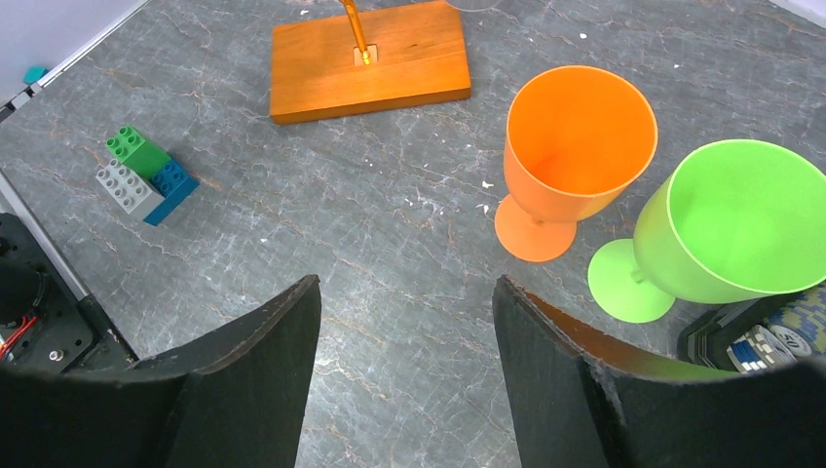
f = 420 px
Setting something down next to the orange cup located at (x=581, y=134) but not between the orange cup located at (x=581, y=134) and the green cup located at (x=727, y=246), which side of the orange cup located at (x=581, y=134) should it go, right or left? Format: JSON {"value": "left"}
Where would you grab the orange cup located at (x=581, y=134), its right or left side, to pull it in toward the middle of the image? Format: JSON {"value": "left"}
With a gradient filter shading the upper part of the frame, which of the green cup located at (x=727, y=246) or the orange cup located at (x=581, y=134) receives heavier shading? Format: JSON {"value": "the orange cup"}
